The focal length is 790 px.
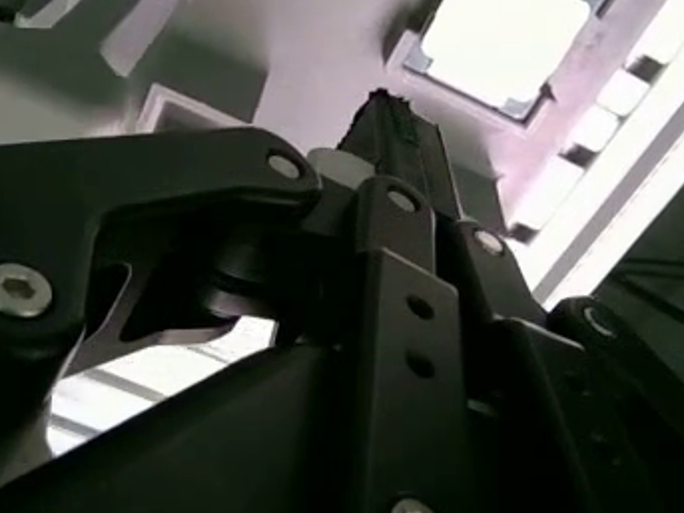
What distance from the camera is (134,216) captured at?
3.72 inches

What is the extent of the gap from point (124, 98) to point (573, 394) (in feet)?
0.30

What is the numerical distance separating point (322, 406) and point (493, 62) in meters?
0.19

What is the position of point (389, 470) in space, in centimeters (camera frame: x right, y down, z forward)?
(0.4, 1.9, 7.2)

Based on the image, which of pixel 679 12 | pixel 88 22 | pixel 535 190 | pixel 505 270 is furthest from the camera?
pixel 535 190

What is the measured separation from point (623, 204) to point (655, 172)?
0.69 inches

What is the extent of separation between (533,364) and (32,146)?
0.07 meters

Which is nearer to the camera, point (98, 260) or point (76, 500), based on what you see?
point (76, 500)

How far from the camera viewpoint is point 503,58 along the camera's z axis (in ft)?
0.83

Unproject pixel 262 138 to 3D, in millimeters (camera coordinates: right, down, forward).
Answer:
(-12, -18, 121)

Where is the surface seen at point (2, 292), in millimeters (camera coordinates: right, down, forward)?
(-32, 3, 75)

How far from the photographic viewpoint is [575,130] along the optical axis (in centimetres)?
29.0

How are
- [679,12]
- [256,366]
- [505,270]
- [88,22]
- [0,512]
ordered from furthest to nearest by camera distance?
[679,12] → [88,22] → [505,270] → [256,366] → [0,512]

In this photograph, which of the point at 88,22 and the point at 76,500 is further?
the point at 88,22

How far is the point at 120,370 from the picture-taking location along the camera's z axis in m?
0.37

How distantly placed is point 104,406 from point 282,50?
0.675ft

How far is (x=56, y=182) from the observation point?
0.09 metres

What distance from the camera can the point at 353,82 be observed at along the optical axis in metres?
0.28

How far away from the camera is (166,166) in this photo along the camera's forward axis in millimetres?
104

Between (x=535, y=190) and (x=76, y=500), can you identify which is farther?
(x=535, y=190)

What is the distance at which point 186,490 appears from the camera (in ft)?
0.23

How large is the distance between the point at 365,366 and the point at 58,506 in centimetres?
3.3

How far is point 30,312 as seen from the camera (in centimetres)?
7.4
